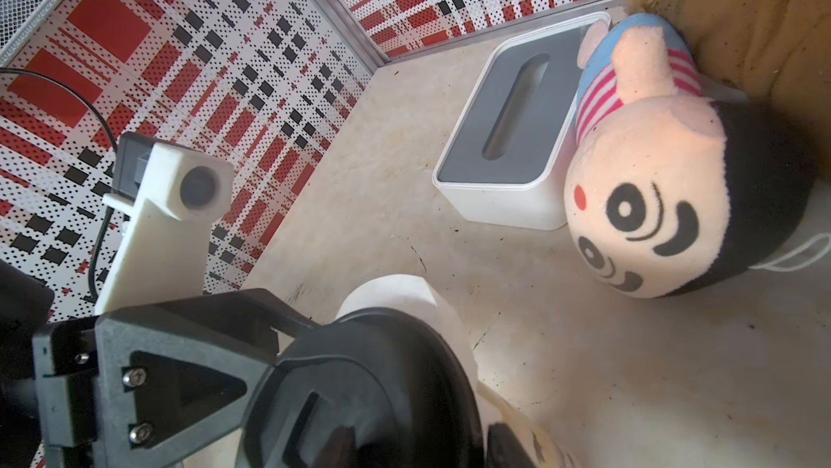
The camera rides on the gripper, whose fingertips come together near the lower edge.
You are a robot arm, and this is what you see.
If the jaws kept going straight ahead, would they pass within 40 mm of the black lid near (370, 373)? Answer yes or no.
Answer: Yes.
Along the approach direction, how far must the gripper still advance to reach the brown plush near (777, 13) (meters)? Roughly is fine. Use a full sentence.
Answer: Along where the gripper points, the separation between its tips and the brown plush near (777, 13) is 0.15 m.
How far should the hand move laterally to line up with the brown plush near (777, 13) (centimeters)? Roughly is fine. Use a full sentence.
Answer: The lateral move that lines the hand up with the brown plush near (777, 13) is 18 cm right.
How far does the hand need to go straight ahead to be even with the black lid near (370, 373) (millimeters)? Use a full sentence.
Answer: Depth-wise, along the approach, the black lid near (370, 373) lies in front of the fingers by 12 mm.
